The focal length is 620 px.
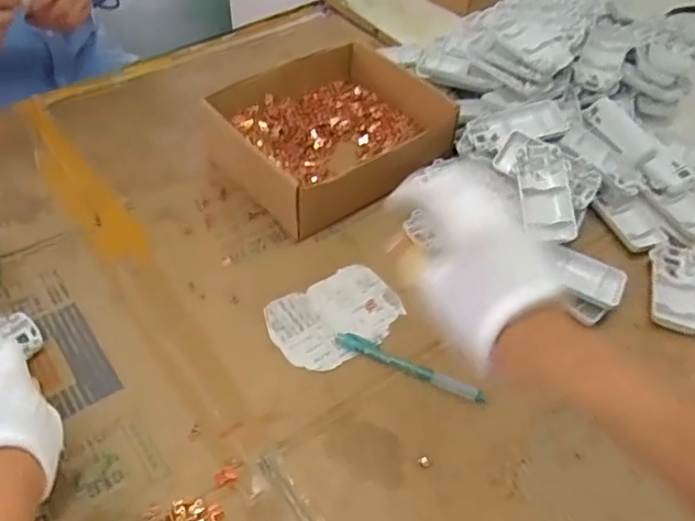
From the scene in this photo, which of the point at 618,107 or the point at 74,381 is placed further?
the point at 618,107

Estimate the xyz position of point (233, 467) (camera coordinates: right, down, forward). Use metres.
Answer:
(-0.082, 0.150, 0.444)

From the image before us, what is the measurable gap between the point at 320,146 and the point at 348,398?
294 mm

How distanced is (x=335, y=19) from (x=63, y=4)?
13.97 inches

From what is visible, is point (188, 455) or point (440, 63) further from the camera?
point (440, 63)

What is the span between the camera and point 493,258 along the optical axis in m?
0.38

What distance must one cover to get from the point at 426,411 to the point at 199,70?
53.4cm

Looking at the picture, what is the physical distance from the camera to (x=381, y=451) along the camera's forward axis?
1.522 ft

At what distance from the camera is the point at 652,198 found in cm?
63.9

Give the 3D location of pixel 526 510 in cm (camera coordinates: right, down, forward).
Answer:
(12.6, 17.7, 44.3)

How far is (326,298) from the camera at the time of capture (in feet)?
1.81

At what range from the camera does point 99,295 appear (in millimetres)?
533

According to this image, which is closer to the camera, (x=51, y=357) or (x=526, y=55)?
(x=51, y=357)

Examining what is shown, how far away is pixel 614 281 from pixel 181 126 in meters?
0.48

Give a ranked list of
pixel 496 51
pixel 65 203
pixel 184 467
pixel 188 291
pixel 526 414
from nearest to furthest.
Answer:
1. pixel 184 467
2. pixel 526 414
3. pixel 188 291
4. pixel 65 203
5. pixel 496 51

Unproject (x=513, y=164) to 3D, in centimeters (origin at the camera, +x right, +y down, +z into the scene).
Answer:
(15.5, -9.0, 58.7)

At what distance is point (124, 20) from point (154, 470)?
253.5 centimetres

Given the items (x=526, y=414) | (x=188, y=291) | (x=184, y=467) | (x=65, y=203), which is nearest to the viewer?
(x=184, y=467)

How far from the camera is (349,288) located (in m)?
0.56

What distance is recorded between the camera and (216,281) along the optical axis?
1.823ft

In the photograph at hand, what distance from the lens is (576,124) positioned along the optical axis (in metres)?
0.63

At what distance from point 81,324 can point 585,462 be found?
0.42m

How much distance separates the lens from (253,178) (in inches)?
23.46
